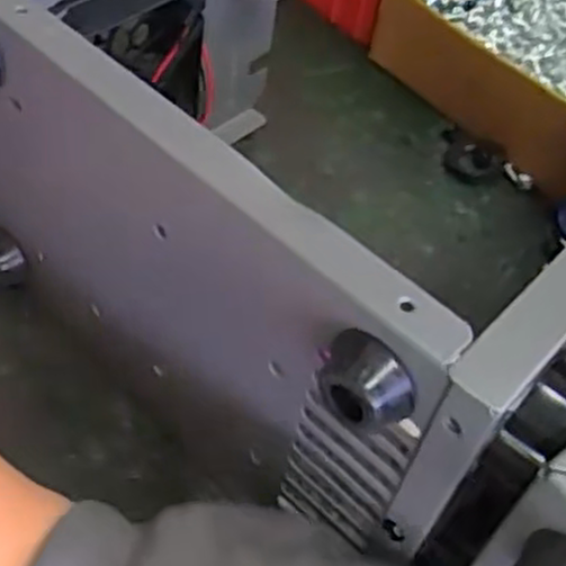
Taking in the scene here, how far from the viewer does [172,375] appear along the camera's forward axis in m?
0.324

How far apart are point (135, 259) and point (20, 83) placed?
2.87 inches

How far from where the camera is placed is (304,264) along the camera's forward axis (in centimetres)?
22.7

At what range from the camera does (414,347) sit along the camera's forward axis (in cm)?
21.5

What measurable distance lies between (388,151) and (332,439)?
25.8 centimetres

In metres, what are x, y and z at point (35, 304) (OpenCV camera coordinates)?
(-0.113, 0.010, 0.385)

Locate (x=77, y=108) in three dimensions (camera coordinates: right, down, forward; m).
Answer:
(-0.065, -0.055, 0.268)

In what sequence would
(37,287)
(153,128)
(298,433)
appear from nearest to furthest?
(153,128)
(298,433)
(37,287)

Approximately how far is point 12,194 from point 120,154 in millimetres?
111

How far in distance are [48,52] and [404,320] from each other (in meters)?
0.141

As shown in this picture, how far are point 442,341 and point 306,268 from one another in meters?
0.039

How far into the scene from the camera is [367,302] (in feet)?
0.726

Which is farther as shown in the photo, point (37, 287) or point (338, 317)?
point (37, 287)

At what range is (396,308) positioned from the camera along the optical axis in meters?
0.220

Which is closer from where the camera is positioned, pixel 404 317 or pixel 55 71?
pixel 404 317

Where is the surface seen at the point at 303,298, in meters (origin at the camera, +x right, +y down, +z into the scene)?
(0.005, 0.004, 0.233)

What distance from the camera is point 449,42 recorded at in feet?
1.581

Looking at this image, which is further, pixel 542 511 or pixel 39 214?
pixel 39 214

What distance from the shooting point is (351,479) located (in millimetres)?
270

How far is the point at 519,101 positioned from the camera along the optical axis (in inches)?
18.02

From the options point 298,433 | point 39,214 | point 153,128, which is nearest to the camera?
point 153,128

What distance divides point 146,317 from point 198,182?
0.283 ft

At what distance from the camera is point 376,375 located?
22.2 centimetres
